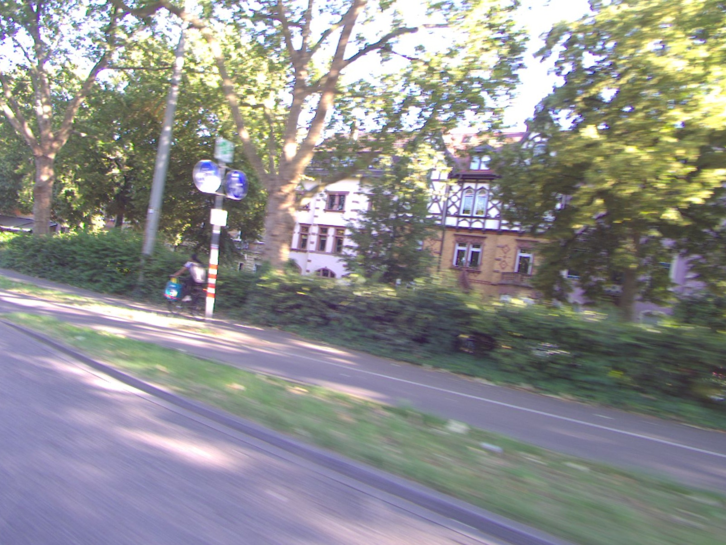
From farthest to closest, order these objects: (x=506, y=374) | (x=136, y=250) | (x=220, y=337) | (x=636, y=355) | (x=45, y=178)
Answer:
(x=45, y=178) → (x=136, y=250) → (x=220, y=337) → (x=506, y=374) → (x=636, y=355)

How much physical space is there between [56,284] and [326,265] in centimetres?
2513

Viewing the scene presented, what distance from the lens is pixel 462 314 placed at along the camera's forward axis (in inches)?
348

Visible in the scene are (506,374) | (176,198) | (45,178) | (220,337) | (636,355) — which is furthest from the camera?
(176,198)

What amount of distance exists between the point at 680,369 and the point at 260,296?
8.80m

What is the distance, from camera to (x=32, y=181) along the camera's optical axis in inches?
861

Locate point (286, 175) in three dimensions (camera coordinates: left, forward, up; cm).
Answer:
(202, 1187, 249)

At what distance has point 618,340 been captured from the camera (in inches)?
296

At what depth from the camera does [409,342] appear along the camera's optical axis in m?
9.20

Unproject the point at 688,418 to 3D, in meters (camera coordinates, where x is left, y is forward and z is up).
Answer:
(-4.91, 6.96, -2.14)

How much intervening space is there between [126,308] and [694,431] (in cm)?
1147

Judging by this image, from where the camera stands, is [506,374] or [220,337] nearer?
[506,374]

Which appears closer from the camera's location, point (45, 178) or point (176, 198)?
point (45, 178)

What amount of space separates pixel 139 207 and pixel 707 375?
29.6m

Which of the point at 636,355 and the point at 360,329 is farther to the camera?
the point at 360,329

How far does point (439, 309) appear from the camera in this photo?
9029 millimetres

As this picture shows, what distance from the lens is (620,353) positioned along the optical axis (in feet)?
24.5

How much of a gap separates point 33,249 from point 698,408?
2109 cm

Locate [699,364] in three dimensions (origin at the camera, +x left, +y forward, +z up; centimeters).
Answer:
(-514, 707, -136)

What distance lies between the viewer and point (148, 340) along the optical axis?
757cm

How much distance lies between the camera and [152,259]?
44.6 feet

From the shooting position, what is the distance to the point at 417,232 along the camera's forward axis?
24801mm

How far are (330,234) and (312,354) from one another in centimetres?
3154
